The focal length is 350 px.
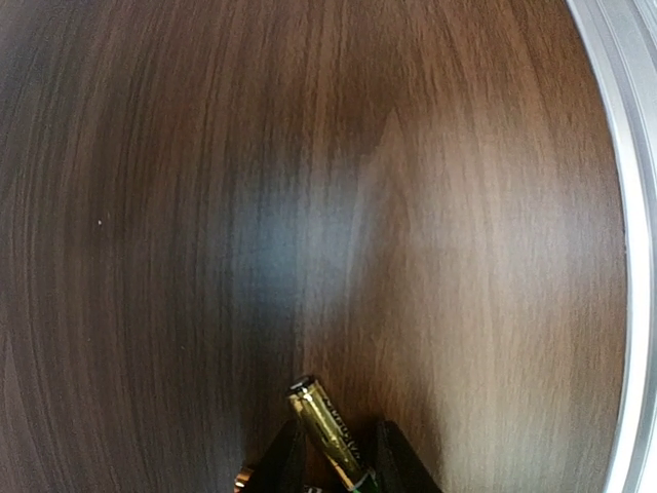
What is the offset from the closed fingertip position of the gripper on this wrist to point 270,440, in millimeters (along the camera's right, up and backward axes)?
(-23, -6, -6)

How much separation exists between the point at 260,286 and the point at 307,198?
30 millimetres

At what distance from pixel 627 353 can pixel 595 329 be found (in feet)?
0.063

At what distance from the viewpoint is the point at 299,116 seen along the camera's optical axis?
107 mm

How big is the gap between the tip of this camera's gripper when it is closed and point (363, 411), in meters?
0.010

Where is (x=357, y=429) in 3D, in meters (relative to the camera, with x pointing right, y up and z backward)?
(0.006, -0.053, -0.097)

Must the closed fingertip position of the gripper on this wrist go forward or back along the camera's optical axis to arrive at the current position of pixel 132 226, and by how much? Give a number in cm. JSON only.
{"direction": "forward", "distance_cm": 1.8}

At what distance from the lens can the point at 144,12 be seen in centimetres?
12.1

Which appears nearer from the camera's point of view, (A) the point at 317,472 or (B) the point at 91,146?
(A) the point at 317,472

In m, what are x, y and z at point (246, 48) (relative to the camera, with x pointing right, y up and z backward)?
(-0.034, 0.078, -0.111)

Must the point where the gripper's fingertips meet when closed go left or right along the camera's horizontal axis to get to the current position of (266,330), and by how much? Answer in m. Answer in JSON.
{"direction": "left", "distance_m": 0.023}

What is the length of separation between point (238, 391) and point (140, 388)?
41 mm

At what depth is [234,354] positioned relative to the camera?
0.103 metres

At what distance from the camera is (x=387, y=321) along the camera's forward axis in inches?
3.88

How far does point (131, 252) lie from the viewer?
11.0 cm

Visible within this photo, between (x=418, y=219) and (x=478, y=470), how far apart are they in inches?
3.32

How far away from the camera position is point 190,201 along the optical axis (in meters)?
0.108

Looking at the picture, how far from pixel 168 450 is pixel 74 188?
113 mm

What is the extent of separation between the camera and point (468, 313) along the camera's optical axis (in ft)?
0.315

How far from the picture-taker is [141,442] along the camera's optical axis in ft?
0.343

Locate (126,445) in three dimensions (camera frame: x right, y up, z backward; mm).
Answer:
(-83, -74, -105)

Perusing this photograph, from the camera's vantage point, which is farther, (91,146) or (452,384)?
(91,146)

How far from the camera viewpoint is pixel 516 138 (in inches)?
3.87

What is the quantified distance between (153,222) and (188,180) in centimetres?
2.0
